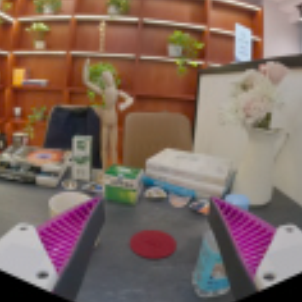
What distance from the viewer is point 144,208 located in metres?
0.55

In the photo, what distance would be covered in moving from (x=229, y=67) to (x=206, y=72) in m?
0.37

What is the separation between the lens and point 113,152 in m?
0.65

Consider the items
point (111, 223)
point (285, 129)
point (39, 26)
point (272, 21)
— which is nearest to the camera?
point (111, 223)

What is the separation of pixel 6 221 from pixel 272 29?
313.6 centimetres

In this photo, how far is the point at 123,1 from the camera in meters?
2.06

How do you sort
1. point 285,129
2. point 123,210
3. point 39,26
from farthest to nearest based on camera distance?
point 39,26, point 285,129, point 123,210

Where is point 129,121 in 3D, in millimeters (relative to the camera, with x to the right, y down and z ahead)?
(-121, -161, 1228)

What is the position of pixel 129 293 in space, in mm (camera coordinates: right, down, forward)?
(-33, 222, 289)

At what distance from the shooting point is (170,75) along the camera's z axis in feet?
8.39

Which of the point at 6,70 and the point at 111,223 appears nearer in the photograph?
the point at 111,223

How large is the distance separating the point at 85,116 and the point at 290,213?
3.641 feet

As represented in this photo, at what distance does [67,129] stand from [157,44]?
1.76 metres

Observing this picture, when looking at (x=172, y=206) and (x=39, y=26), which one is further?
(x=39, y=26)

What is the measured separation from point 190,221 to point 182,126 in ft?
2.74

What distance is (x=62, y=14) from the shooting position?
6.971 ft

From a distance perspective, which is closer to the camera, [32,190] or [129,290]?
[129,290]

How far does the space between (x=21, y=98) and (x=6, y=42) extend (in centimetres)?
79.6

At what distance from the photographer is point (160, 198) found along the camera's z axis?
60.5 centimetres

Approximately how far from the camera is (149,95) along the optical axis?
8.460 feet

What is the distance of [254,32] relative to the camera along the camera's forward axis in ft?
7.98

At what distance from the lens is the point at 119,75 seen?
248.6cm

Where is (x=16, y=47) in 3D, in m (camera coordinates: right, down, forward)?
(-1.700, -1.204, 2.190)
